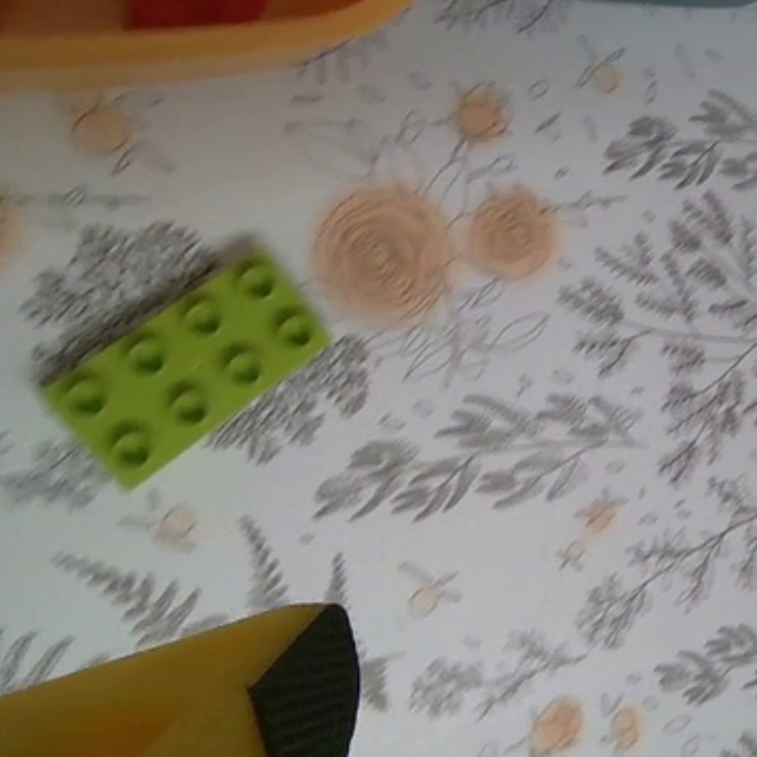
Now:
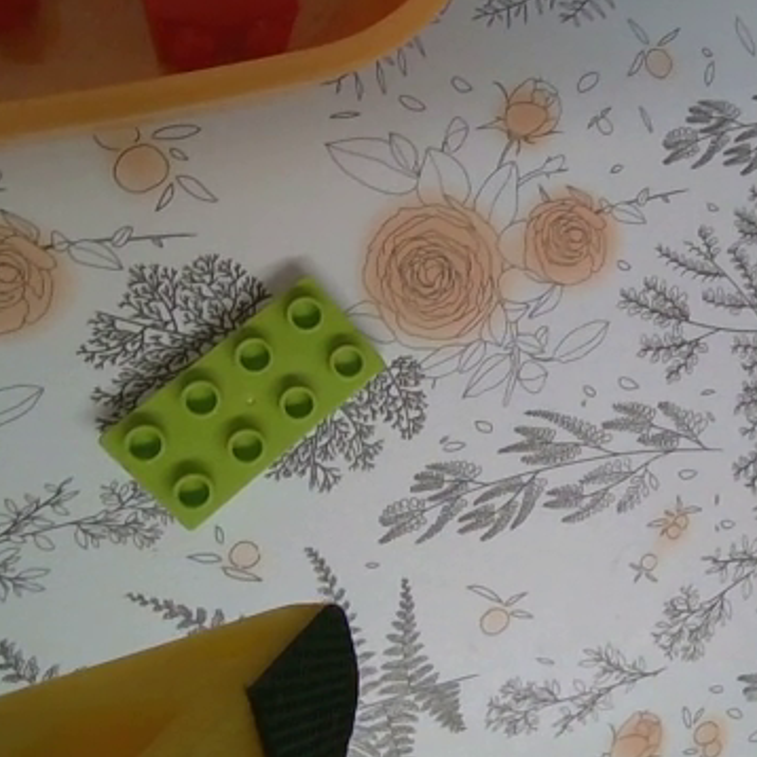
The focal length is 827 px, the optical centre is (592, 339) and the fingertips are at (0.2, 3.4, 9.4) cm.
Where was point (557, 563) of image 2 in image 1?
[487, 546]
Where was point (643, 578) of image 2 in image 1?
[569, 566]
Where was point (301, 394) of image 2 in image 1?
[248, 361]
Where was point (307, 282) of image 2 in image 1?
[261, 254]
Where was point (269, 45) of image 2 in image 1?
[241, 21]
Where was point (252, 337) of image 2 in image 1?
[203, 303]
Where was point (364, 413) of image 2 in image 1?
[308, 387]
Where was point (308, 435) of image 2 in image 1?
[251, 404]
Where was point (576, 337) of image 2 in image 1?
[516, 328]
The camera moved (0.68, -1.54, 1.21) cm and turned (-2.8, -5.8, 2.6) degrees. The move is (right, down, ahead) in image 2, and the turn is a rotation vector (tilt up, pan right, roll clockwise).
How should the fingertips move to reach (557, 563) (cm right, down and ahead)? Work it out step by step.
Same point in image 1: (487, 546)
Lens distortion: small
Without the rotation = (487, 546) rotated by (2.8, 5.8, -2.6) degrees = (580, 505)
Shift in y = 505 − 563 = -58 px
Pixels from centre = 505 − 339 = 166 px
Depth = (focal length × move down − pixels from centre × move ahead) / shift = (827 × (-1.54) − 166 × 1.21) / (-58) = (-1273.58 − 200.86) / (-58) = -1474.44 / (-58) = 25.4 cm
Right of the camera = (x − centre x) × depth / focal length = (557 − 592) × 25.4 / 827 = -1.1 cm
Down from the camera = (y − centre y) × depth / focal length = (563 − 339) × 25.4 / 827 = 6.9 cm
From the fingertips = (right, down, depth) − fingertips = (-1.1, 6.9, 25.4) − (0.2, 3.4, 9.4) = (-1.3, 3.5, 16.0) cm
Would the fingertips close on that exact spot? no
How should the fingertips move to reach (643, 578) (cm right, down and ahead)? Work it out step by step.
Same point in image 1: (569, 566)
Lens distortion: small
Without the rotation = (569, 566) rotated by (2.8, 5.8, -2.6) degrees = (662, 523)
Shift in y = 523 − 578 = -55 px
Pixels from centre = 523 − 339 = 184 px
Depth = (focal length × move down − pixels from centre × move ahead) / shift = (827 × (-1.54) − 184 × 1.21) / (-55) = (-1273.58 − 222.64) / (-55) = -1496.22 / (-55) = 27.2 cm
Right of the camera = (x − centre x) × depth / focal length = (643 − 592) × 27.2 / 827 = 1.7 cm
Down from the camera = (y − centre y) × depth / focal length = (578 − 339) × 27.2 / 827 = 7.9 cm
From the fingertips = (right, down, depth) − fingertips = (1.7, 7.9, 27.2) − (0.2, 3.4, 9.4) = (1.5, 4.5, 17.8) cm
Would the fingertips close on that exact spot? no
